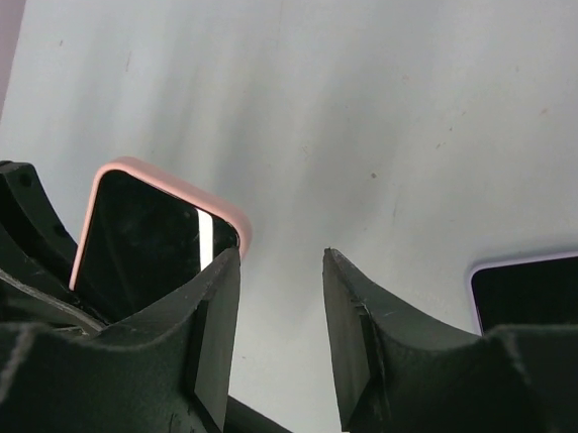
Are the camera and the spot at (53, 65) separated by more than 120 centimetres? nope
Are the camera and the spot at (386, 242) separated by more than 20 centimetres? yep
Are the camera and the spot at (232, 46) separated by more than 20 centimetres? yep
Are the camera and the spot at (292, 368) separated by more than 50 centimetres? nope
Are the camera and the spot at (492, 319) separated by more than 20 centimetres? yep
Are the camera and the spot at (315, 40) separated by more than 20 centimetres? yep
